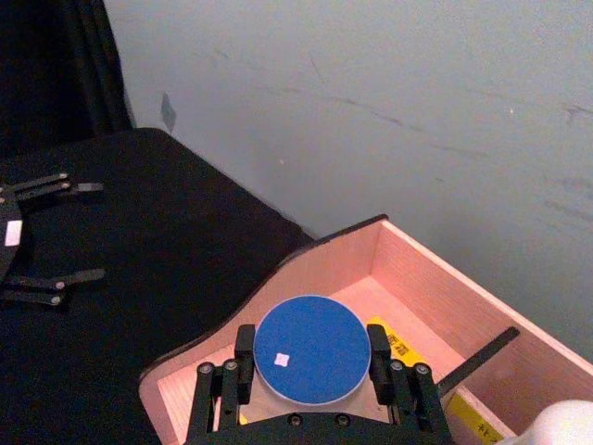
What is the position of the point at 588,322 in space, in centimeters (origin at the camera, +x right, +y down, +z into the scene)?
(20.3, 6.9, 24.9)

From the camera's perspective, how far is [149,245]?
446mm

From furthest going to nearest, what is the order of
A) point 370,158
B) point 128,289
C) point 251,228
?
point 251,228
point 128,289
point 370,158

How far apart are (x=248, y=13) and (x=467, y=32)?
25.2 centimetres

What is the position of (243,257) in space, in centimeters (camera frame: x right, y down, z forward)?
(-6.0, 4.1, 43.3)

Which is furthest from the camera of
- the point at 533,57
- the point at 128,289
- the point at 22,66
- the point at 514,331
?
the point at 22,66

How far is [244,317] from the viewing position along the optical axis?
232 mm

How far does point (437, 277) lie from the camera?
0.760ft

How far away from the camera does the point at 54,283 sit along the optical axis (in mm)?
236

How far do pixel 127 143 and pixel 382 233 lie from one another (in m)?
0.577

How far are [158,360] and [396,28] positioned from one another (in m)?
0.284

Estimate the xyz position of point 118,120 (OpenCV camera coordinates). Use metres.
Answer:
(-0.405, -0.236, 0.833)

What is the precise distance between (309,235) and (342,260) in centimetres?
21.6

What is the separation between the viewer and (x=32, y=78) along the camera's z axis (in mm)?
715

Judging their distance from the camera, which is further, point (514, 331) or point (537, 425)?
point (514, 331)

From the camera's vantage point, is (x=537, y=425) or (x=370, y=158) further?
(x=370, y=158)

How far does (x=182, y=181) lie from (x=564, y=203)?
0.488 metres

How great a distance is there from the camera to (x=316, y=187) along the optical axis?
427 millimetres

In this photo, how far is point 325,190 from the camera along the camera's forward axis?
41.5cm

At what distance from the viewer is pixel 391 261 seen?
266mm

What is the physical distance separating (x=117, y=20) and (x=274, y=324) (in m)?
0.777

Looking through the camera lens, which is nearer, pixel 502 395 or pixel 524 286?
pixel 502 395

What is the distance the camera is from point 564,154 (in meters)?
0.222
